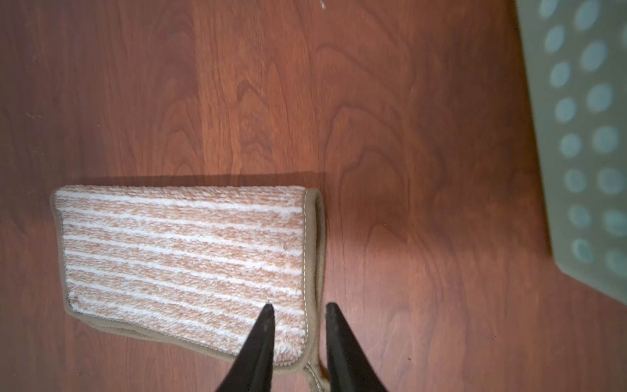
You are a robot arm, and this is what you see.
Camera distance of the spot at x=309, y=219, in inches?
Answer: 6.0 inches.
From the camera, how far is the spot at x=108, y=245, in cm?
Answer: 20.3 centimeters.
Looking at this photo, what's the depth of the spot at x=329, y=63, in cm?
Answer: 14.9 centimeters.
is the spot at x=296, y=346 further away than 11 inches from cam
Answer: No.
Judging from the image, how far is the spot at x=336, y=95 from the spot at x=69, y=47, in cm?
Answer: 27.4 centimeters.
